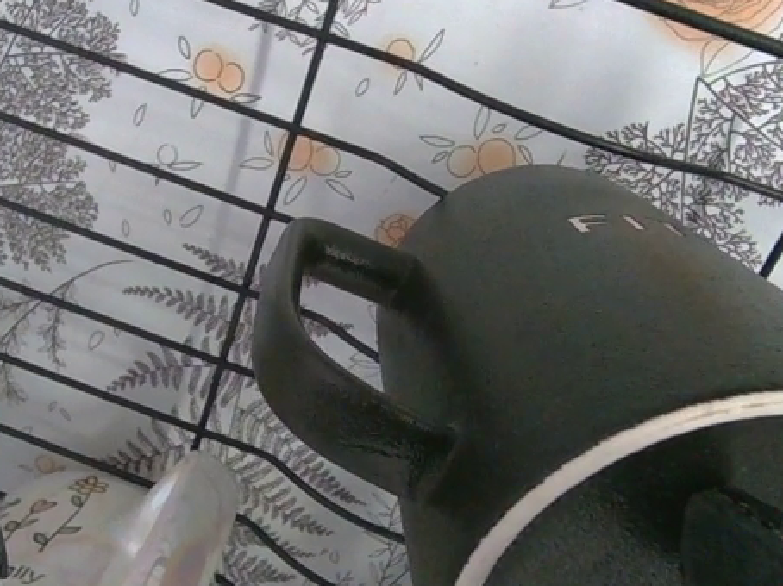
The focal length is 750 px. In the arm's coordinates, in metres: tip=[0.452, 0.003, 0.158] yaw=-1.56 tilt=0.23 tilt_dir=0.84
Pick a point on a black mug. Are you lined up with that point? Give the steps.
Black mug: at (616, 378)
Going straight down, the gripper lands at: (375, 392)
Gap right in the picture ≈ 0.033 m
Gap up in the picture ≈ 0.020 m
Picture right, in the arm's axes = (cos(yaw), sin(yaw)) = (cos(-1.56), sin(-1.56)) = (0.011, -1.000)
Picture up, in the arm's axes = (-sin(yaw), cos(yaw)) = (1.000, 0.011)
Move = gap right * picture right + gap up * picture up = 0.033 * (0.011, -1.000) + 0.020 * (1.000, 0.011) = (0.020, -0.033) m
New position = tip + move = (0.452, 0.003) + (0.020, -0.033) = (0.472, -0.030) m
Length of the move = sqrt(0.020^2 + (-0.033)^2) = 0.039 m
Lined up (within 0.02 m)? 0.039 >= 0.02, so no
